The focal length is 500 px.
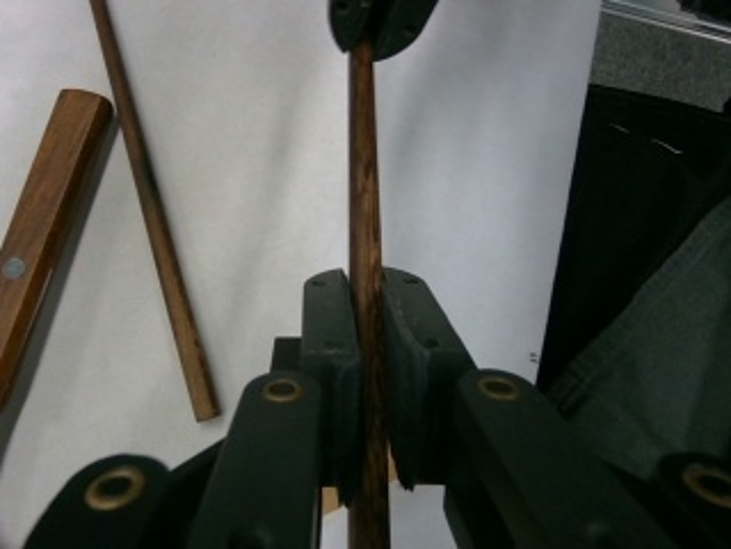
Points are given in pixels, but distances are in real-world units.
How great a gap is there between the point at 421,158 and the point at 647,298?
128 mm

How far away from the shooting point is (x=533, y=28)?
0.629 feet

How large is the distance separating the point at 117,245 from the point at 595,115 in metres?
0.239

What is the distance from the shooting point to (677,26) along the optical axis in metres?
1.092

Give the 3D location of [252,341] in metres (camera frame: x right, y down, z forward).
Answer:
(-0.034, 0.020, 0.144)

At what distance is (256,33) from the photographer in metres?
0.176

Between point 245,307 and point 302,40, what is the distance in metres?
0.100

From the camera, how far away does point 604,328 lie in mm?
225

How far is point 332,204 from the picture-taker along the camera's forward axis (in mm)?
160

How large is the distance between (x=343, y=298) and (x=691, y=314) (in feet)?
0.631

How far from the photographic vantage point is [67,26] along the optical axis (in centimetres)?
16.6

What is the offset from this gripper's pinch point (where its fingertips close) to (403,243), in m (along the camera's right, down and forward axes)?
(0.013, -0.017, 0.045)

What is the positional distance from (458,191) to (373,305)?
3.32 inches

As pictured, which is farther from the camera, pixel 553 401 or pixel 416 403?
pixel 553 401

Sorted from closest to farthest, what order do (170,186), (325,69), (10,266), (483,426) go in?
(483,426) → (10,266) → (170,186) → (325,69)

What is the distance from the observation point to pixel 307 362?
0.076 metres

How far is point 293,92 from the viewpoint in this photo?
170mm

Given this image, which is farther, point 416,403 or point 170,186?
point 170,186

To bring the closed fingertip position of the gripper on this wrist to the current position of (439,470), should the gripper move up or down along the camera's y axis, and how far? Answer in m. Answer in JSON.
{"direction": "down", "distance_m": 0.023}

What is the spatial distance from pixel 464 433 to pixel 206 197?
0.385 ft

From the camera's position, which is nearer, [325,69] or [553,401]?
[325,69]

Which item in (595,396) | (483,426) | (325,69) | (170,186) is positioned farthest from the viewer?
(595,396)

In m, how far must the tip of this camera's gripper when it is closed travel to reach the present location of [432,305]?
0.027

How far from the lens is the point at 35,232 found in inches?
5.27

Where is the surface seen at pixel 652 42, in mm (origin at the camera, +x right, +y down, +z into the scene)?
(586, -477, 1072)

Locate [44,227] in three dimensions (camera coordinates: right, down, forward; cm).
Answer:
(-9.3, -1.4, 13.5)

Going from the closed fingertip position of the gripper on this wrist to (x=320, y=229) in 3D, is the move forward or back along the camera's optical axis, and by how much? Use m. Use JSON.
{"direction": "forward", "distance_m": 0.043}
